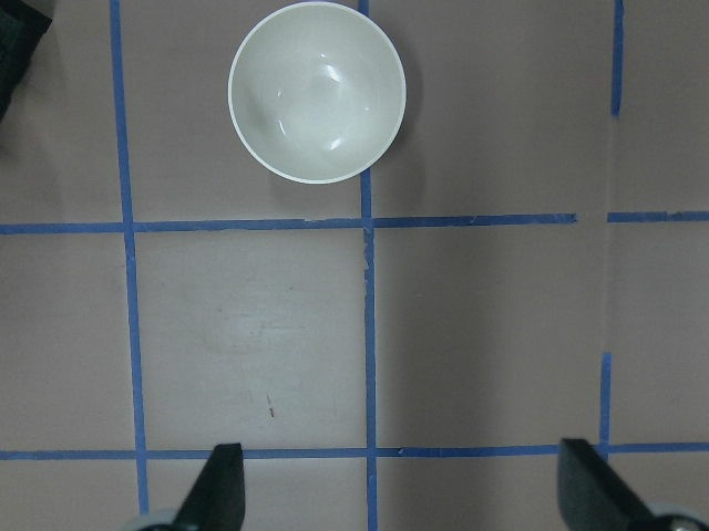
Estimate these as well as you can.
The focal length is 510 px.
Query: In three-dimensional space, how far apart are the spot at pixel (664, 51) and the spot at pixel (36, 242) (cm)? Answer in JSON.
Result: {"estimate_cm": 64.5}
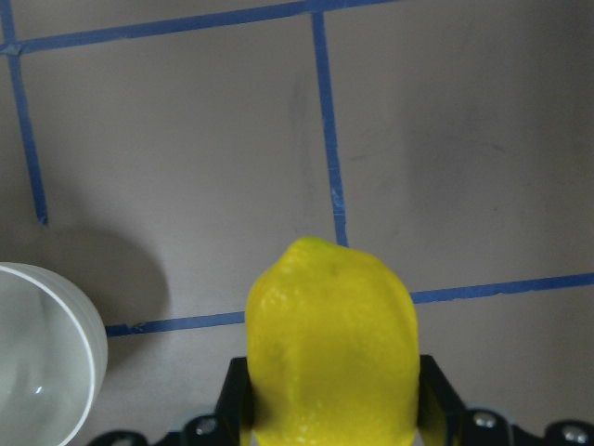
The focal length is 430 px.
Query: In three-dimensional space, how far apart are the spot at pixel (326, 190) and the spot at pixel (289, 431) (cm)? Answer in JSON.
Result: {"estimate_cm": 23.9}
